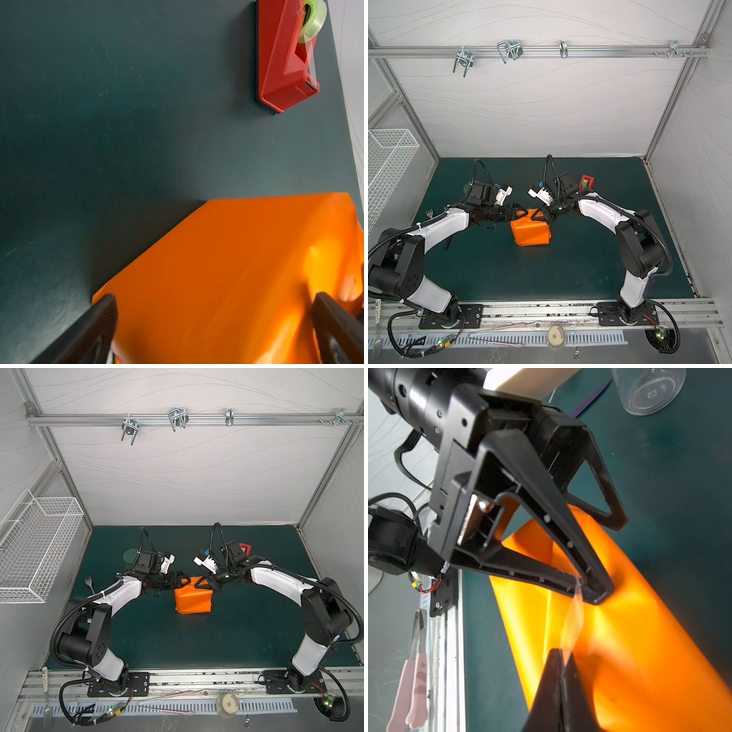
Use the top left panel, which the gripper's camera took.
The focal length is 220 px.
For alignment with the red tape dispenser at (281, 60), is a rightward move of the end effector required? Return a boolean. true
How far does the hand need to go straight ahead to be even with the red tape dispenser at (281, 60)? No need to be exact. Approximately 25 centimeters.
